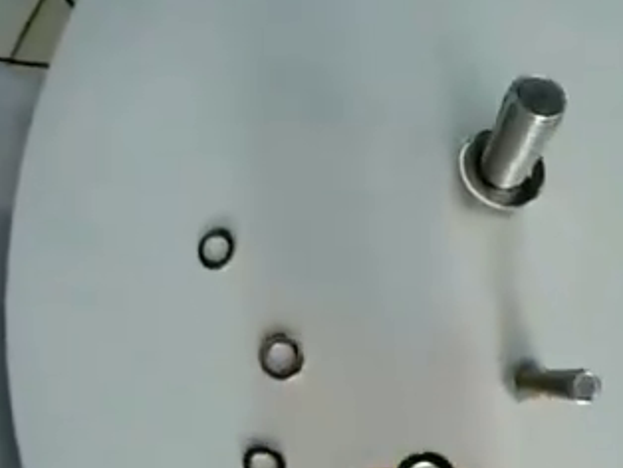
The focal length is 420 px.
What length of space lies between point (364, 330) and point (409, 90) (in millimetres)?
115

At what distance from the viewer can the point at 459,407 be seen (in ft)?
0.47

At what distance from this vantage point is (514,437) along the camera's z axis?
13.4cm

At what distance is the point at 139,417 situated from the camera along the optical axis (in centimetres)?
16.9

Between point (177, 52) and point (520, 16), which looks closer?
point (520, 16)

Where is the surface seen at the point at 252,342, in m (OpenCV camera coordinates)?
(-0.025, 0.043, 0.169)

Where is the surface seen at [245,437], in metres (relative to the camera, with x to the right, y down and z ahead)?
(-0.030, 0.081, 0.157)

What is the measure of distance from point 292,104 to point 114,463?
0.19 meters

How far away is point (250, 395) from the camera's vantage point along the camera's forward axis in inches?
6.38

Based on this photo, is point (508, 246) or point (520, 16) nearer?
point (508, 246)

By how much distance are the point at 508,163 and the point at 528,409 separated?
0.10m

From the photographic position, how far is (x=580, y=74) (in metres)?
0.18

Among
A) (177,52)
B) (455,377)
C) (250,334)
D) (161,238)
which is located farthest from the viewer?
(177,52)

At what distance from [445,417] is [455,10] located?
0.690 ft

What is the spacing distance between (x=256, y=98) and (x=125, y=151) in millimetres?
79

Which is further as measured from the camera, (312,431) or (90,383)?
(90,383)

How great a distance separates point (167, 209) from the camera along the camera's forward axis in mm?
198

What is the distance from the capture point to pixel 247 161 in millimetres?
197

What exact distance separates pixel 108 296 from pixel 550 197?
0.21 meters

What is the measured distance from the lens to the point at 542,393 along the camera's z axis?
0.12 meters

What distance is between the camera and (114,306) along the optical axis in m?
0.19

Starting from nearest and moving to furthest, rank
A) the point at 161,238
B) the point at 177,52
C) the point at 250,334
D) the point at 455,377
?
the point at 455,377, the point at 250,334, the point at 161,238, the point at 177,52

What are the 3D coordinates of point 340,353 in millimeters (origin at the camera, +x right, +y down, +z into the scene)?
(11, 47, 160)
